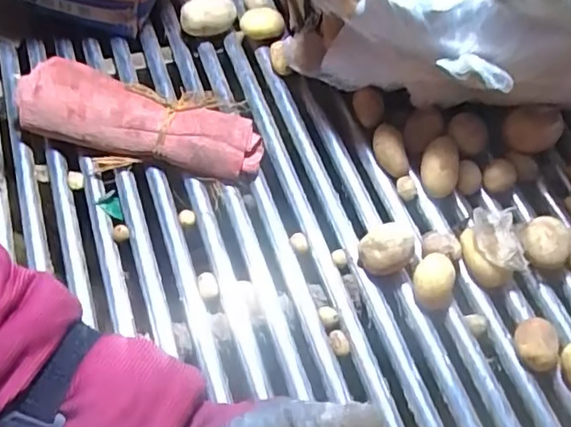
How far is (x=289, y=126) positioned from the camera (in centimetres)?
60.9

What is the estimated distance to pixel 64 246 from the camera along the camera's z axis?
1.717 feet

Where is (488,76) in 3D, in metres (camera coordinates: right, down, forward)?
(0.158, -0.107, 0.442)

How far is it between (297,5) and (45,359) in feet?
1.645

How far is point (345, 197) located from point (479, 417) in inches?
9.33

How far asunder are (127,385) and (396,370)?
241mm

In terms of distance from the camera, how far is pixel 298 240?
0.536 meters

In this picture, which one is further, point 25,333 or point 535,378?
point 535,378

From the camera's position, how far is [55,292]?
0.363 metres

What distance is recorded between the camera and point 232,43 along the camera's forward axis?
0.664 m

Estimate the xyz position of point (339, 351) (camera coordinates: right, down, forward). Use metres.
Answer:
(0.046, 0.119, 0.484)

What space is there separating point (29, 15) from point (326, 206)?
40.6 centimetres

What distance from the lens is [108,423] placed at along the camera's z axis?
333mm

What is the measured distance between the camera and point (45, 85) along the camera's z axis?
1.810 ft

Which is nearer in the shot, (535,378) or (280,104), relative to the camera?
(535,378)

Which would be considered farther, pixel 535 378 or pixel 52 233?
pixel 52 233

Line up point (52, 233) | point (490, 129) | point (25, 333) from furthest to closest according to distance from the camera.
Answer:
1. point (490, 129)
2. point (52, 233)
3. point (25, 333)

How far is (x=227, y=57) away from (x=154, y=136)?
0.164 m

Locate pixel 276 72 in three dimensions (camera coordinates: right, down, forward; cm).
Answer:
(-1.1, -16.0, 63.9)

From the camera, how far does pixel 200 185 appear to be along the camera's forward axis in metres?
0.556

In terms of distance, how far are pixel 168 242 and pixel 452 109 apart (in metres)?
0.319

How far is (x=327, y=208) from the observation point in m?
0.564

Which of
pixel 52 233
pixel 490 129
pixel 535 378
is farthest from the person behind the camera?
pixel 490 129
